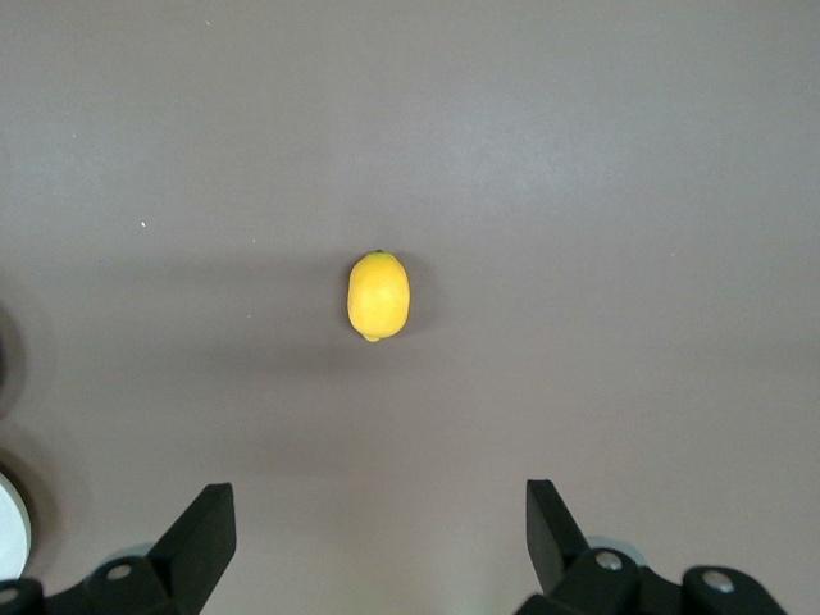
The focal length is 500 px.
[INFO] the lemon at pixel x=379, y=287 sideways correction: 2 cm left.
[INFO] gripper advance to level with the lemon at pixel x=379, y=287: 31 cm.
